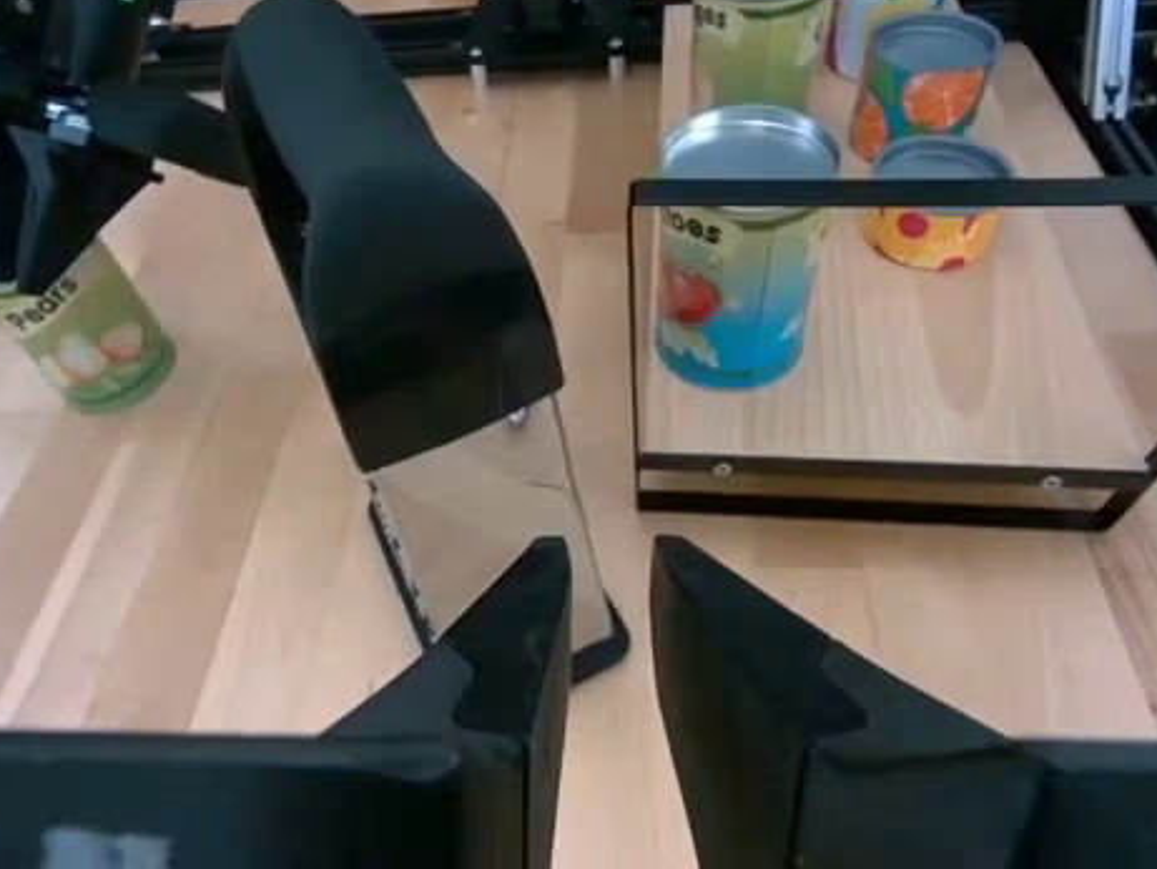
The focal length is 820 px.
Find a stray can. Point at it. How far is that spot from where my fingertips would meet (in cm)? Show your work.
Where the fingertips would meet: at (604, 567), depth: about 11.0 cm
Stray can: at (79, 322), depth: about 40.9 cm
Ahead = object depth - fingertip depth = 40.9 - 11.0 = 29.9 cm
Right of the fingertips: about -23.9 cm
Down from the fingertips: about -7.1 cm
Distance = sqrt(ahead^2 + right^2 + down^2) = sqrt(29.9^2 + (-23.9)^2 + (-7.1)^2) = 38.9 cm
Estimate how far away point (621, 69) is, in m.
0.610
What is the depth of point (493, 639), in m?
0.074
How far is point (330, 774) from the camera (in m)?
0.035
